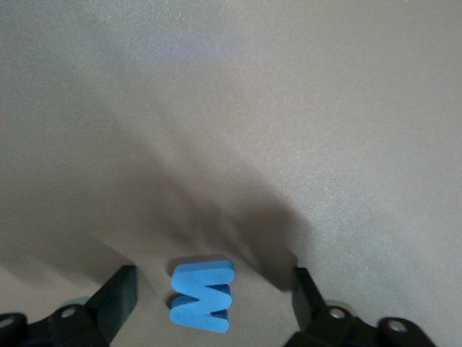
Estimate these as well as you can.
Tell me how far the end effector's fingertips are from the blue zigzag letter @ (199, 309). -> My estimate: 2.6 centimeters.
